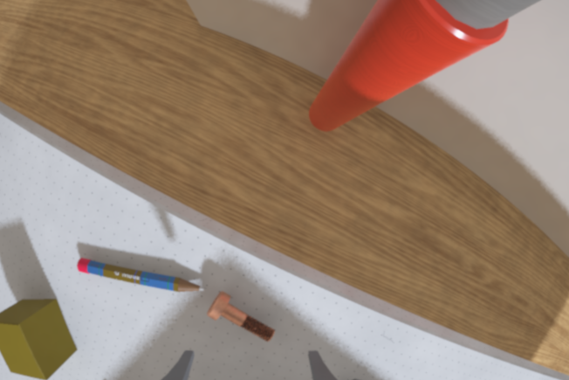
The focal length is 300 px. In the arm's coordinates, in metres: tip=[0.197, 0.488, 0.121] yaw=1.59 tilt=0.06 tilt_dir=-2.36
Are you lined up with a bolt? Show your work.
Bolt: at (238, 317)
Where the gripper would land: (254, 328)
Offset right in the picture ~ -0.009 m
Offset up in the picture ~ 0.008 m
Picture right, in the arm's axes = (cos(yaw), sin(yaw)) = (cos(1.59), sin(1.59)) = (-0.019, 1.000)
Picture up, in the arm's axes = (-sin(yaw), cos(yaw)) = (-1.000, -0.019)
Move = offset right * picture right + offset up * picture up = -0.009 * (-0.019, 1.000) + 0.008 * (-1.000, -0.019) = (-0.008, -0.009) m
New position = tip + move = (0.197, 0.488) + (-0.008, -0.009) = (0.189, 0.479) m
Distance to move = sqrt((-0.008)**2 + (-0.009)**2) = 0.012 m
Lined up (within 0.02 m)? 0.012 < 0.02, so yes
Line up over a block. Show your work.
Block: at (33, 337)
Where the gripper would land: (254, 328)
Offset right in the picture ~ -0.162 m
Offset up in the picture ~ -0.015 m
Picture right, in the arm's axes = (cos(yaw), sin(yaw)) = (cos(1.59), sin(1.59)) = (-0.019, 1.000)
Picture up, in the arm's axes = (-sin(yaw), cos(yaw)) = (-1.000, -0.019)
Move = offset right * picture right + offset up * picture up = -0.162 * (-0.019, 1.000) + (-0.015) * (-1.000, -0.019) = (0.018, -0.162) m
New position = tip + move = (0.197, 0.488) + (0.018, -0.162) = (0.215, 0.326) m
Distance to move = sqrt(0.018**2 + (-0.162)**2) = 0.163 m
Already lined up (within 0.02 m)? 0.163 >= 0.02, so no
